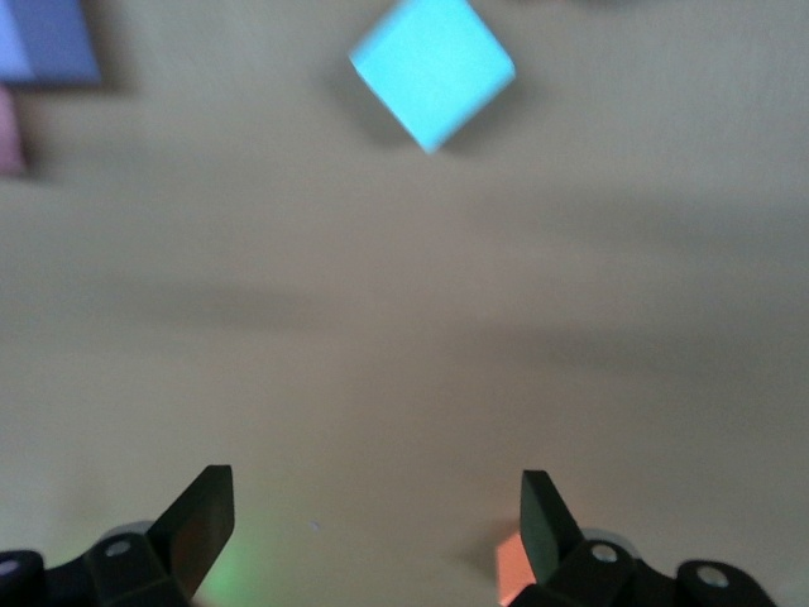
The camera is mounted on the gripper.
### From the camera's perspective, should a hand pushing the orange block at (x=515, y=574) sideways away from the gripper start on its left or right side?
Left

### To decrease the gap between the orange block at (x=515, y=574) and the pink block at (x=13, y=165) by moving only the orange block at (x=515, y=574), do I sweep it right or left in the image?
Left

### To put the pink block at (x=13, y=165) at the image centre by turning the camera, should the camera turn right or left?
Left

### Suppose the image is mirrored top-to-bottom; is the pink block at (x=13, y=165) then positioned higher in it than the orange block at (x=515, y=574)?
No

